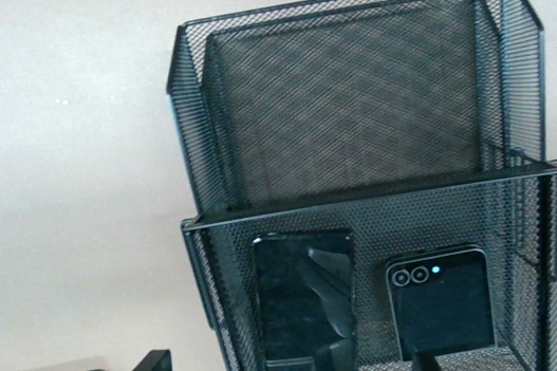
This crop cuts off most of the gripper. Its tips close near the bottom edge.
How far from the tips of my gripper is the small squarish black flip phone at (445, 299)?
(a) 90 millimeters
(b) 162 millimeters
(b)
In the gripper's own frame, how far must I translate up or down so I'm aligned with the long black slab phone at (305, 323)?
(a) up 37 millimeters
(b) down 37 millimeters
(b)
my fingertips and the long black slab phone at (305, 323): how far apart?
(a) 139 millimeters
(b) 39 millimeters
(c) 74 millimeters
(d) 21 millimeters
(a)
